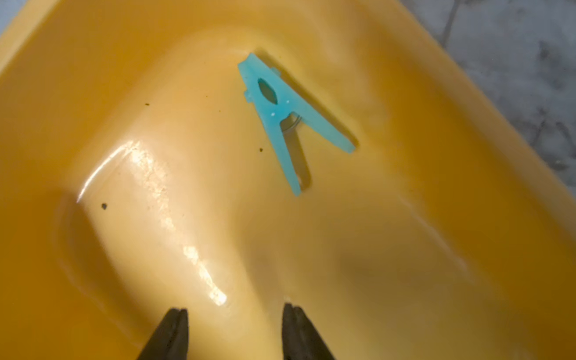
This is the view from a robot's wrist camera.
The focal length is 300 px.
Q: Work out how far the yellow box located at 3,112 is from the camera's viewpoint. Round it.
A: about 7 centimeters
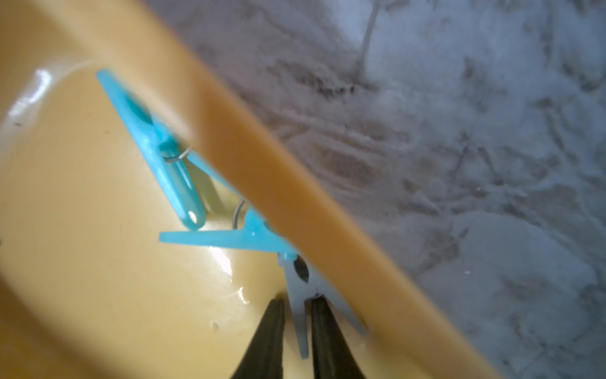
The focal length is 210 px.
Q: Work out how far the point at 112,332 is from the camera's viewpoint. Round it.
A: about 10 centimeters
